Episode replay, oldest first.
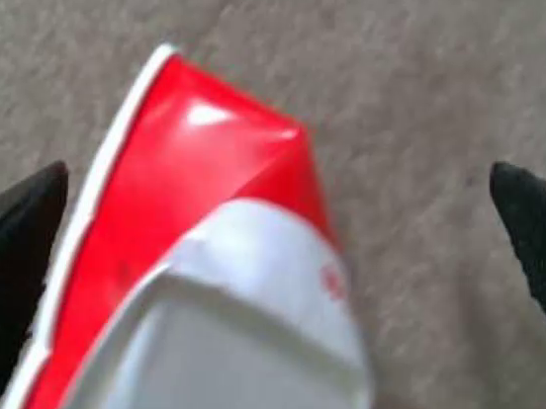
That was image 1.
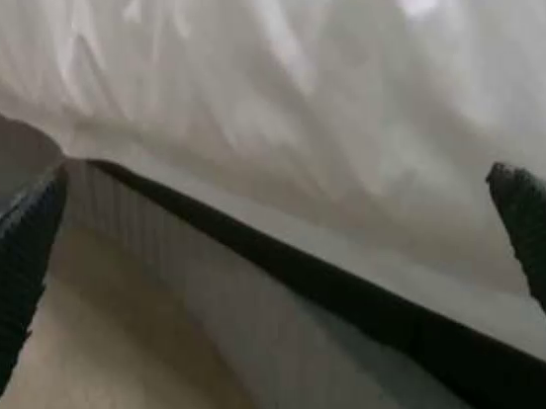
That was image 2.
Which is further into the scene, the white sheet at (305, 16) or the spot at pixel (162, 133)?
spot at pixel (162, 133)

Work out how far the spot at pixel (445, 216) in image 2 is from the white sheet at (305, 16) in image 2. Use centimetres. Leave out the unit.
14.3

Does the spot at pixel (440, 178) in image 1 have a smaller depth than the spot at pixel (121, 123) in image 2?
yes

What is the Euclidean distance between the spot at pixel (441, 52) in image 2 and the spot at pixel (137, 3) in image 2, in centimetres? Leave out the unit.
28.3

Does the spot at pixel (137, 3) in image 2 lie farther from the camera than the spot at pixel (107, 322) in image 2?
no

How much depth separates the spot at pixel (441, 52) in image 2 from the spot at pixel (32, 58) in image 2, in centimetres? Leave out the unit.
26.3

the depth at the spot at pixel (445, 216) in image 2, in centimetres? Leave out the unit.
33.4

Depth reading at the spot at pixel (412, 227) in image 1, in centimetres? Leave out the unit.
18.5

